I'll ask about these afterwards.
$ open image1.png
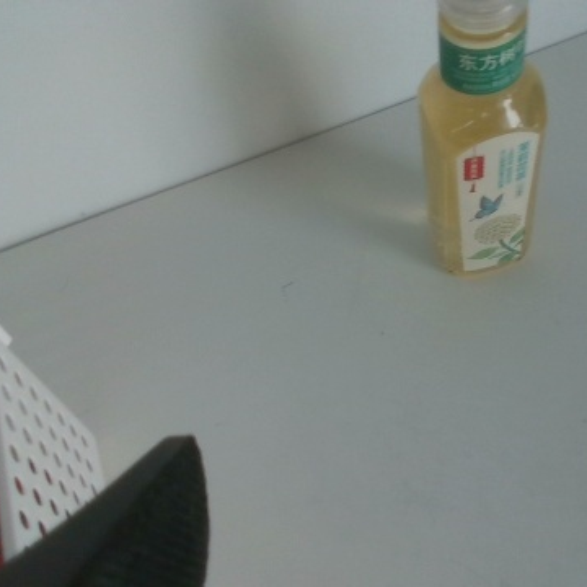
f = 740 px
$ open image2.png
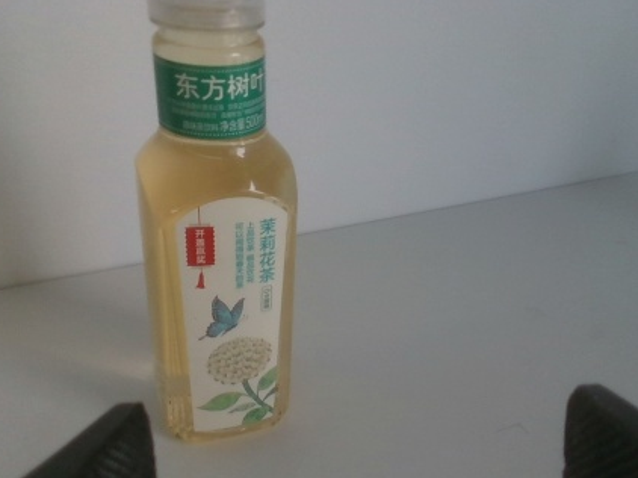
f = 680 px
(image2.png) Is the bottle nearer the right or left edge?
left
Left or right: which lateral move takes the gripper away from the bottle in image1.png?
left
